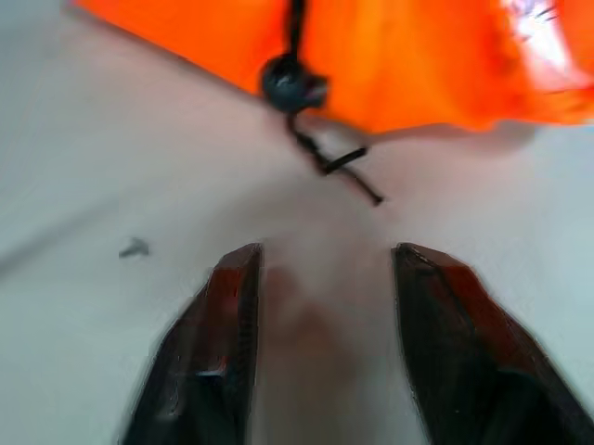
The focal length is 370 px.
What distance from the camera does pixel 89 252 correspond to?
0.106 metres

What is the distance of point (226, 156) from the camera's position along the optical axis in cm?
12.5

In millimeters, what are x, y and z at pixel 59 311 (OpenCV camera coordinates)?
(-62, 24, 96)

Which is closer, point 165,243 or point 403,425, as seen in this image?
point 403,425

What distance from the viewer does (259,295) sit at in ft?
0.329

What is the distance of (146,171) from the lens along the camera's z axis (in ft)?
0.398

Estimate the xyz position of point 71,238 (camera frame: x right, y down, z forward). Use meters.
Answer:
(-0.066, 0.005, 0.108)

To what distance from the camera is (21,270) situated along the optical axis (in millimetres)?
102

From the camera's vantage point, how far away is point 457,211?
0.117 meters

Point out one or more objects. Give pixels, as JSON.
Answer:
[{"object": "orange pouch", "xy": [419, 55]}]

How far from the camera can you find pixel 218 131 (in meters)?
0.130

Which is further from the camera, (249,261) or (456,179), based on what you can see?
(456,179)

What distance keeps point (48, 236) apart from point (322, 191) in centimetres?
8.4

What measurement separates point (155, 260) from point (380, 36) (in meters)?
0.089

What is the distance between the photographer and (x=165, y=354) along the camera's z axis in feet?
0.214

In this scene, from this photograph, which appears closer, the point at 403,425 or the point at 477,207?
the point at 403,425

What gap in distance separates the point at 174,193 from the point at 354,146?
0.063m
